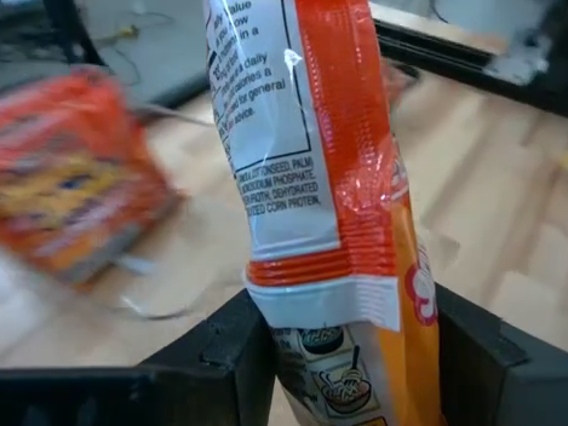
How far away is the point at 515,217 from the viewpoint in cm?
36.6

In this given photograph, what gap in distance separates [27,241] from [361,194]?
0.293 metres

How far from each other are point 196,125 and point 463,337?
1.465 feet

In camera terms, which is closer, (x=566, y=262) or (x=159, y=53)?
(x=566, y=262)

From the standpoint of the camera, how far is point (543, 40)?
469 mm

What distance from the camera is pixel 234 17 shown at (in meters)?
0.075

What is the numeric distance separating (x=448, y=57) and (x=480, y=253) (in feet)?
1.137

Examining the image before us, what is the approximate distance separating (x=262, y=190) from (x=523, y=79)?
0.559 meters

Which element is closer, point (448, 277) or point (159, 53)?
point (448, 277)

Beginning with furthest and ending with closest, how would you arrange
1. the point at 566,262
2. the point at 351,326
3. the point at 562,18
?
1. the point at 562,18
2. the point at 566,262
3. the point at 351,326

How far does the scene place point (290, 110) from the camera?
72 mm

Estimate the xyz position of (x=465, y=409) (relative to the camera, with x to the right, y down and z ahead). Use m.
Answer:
(0.032, 0.034, 0.066)

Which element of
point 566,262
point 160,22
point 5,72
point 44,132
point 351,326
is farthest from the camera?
point 160,22

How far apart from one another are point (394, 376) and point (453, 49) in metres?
0.614

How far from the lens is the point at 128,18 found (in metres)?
2.775

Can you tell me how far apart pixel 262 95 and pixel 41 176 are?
0.273 meters

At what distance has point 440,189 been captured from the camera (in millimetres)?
393

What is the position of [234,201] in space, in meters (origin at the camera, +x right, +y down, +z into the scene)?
(-0.048, -0.011, 0.388)

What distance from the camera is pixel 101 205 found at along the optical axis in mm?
316

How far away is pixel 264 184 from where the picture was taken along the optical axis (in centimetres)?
7.5

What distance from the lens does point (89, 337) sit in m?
0.293

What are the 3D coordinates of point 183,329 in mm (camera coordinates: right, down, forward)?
(-74, 87, 294)

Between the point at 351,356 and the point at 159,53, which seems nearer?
the point at 351,356
